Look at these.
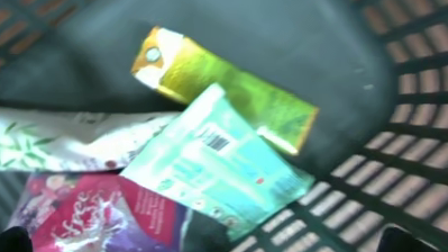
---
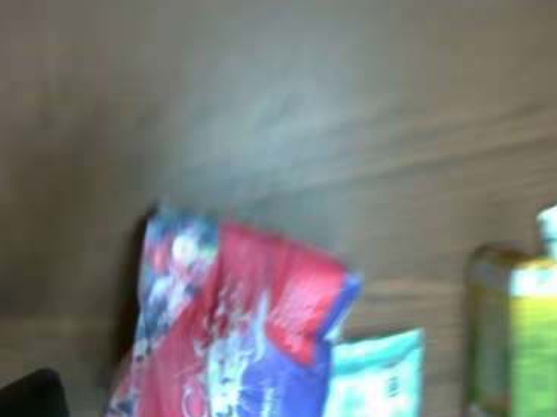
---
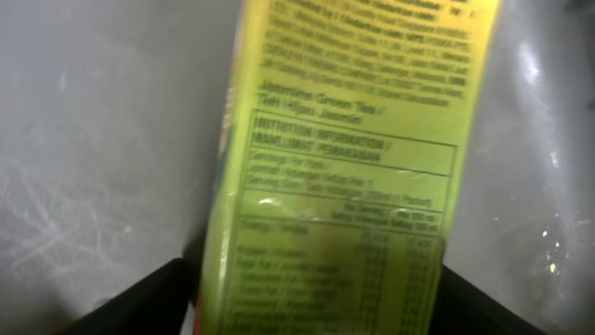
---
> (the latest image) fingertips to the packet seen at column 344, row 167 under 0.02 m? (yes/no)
No
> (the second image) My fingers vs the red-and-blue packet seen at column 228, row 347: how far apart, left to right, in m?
That's 0.046 m to the left.
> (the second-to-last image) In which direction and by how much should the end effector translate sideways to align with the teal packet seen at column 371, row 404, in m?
Probably 0.036 m to the right.
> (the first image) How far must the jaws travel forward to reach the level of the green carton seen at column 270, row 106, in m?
0.182 m ahead.
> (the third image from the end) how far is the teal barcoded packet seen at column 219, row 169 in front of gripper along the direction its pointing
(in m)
Approximately 0.156 m.
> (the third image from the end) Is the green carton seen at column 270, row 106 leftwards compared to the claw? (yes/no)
No
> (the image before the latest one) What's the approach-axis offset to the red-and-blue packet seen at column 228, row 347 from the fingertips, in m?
The red-and-blue packet seen at column 228, row 347 is 0.130 m ahead.
